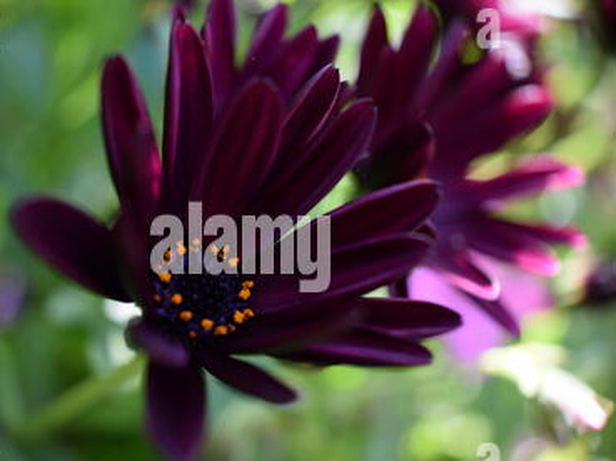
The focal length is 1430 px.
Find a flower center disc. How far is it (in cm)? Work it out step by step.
Position in the image: (202, 298)
Endpoints: (154, 283), (252, 313)
Size in pixels = √((252 - 154)² + (313 - 283)²) = 102 px
Physical size ≈ 1.4 cm
Depth = focal length · physical size / size in pixels = 1430 · 1.4 / 102 = 19.6 cm
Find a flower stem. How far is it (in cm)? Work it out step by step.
Position in the image: (79, 400)
Endpoints: (20, 435), (141, 361)
Size in pixels = √((141 - 20)² + (435 - 361)²) = 142 px
Physical size ≈ 2.0 cm
Depth = focal length · physical size / size in pixels = 1430 · 2.0 / 142 = 20.1 cm
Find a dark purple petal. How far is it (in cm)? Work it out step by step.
Position in the image: (186, 112)
Endpoints: (179, 211), (189, 25)
Size in pixels = √((189 - 179)² + (211 - 25)²) = 186 px
Physical size ≈ 2.3 cm
Depth = focal length · physical size / size in pixels = 1430 · 2.3 / 186 = 17.7 cm
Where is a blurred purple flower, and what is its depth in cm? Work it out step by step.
Position in the image: (451, 144)
Endpoints: (378, 10), (518, 334)
Size in pixels = √((518 - 378)² + (334 - 10)²) = 353 px
Physical size ≈ 5.1 cm
Depth = focal length · physical size / size in pixels = 1430 · 5.1 / 353 = 20.7 cm
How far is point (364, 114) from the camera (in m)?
0.176
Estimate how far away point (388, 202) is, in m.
0.176
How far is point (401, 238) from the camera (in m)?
0.174
